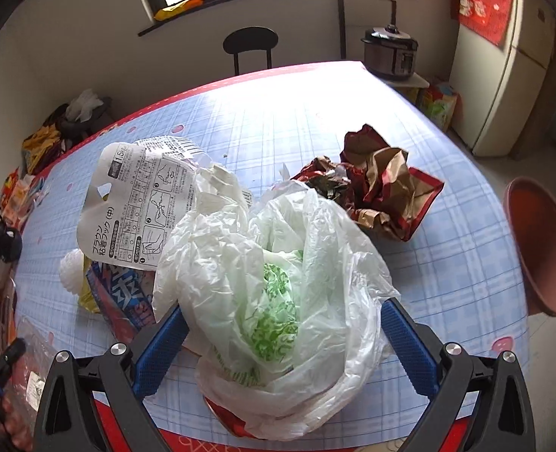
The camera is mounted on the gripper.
Find the real distance, not the image one, between pixel x=128, y=238 and pixel x=339, y=367. (in m)
Answer:
0.175 metres
Is pixel x=200, y=94 less than 0.27 metres from the camera?
Answer:
No
dist pixel x=200, y=94 to pixel x=368, y=209 (m)?
Answer:
0.470 metres
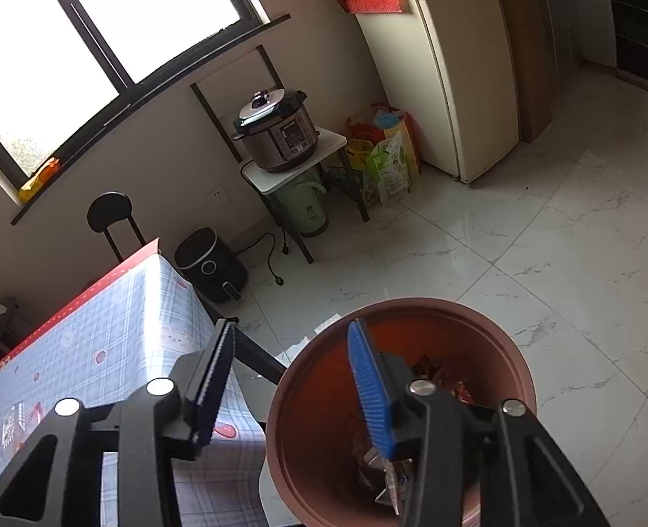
Find the real distance, not the image one, between pixel x=186, y=373 and pixel x=72, y=226. (in m)
Answer:
1.546 metres
Is pixel x=452, y=204 less than 3 metres from the camera?
Answer:
Yes
dist pixel x=365, y=22 to pixel x=104, y=215 (m)?
Answer:
1.335 metres
